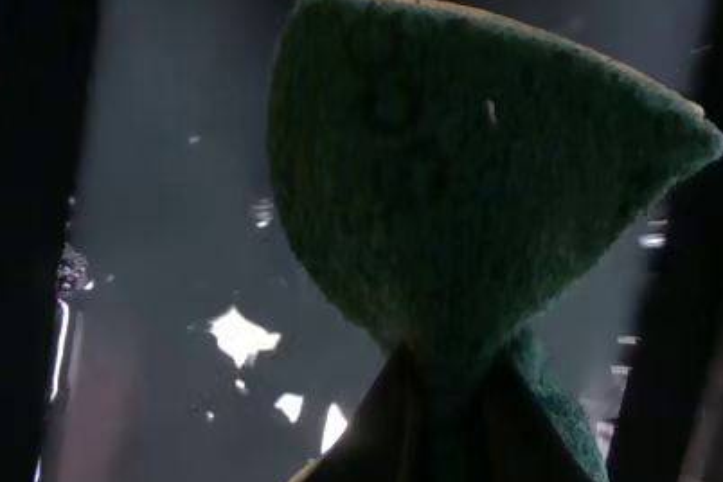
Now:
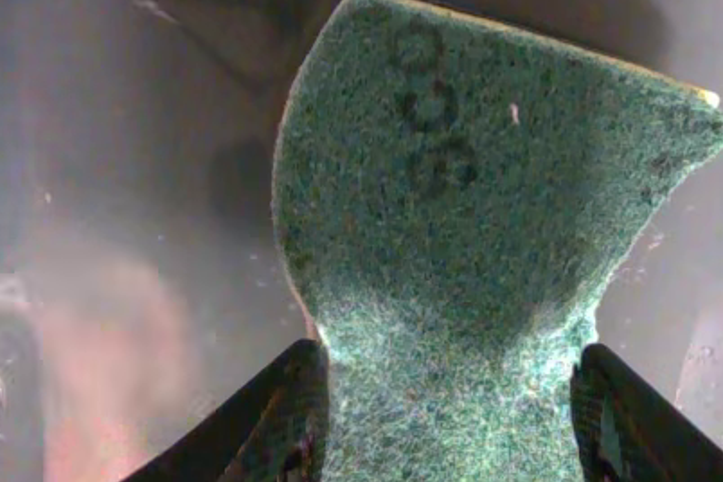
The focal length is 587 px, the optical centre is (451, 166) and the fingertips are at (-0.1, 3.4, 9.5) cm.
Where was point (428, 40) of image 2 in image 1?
[386, 35]
